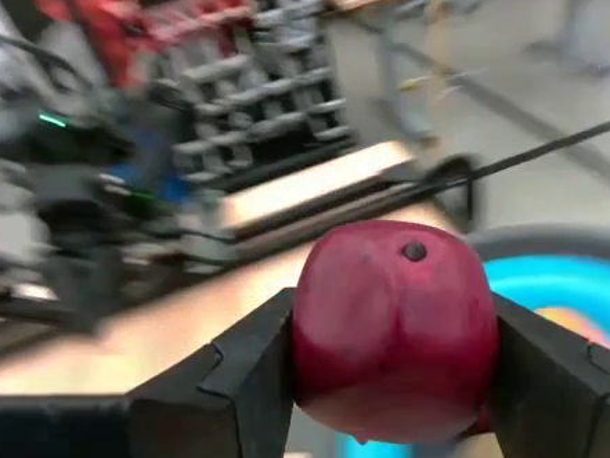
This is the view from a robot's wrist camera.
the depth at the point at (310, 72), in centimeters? Roughly 215.7 centimeters from the viewpoint.
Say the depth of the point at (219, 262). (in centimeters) The depth is 60.7 centimeters.
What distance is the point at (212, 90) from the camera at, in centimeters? It's roughly 205.9 centimeters from the lens.
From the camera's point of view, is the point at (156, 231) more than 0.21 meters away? yes
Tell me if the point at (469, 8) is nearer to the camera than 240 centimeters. no
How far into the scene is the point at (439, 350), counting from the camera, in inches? The point at (439, 350) sits about 3.0 inches away.
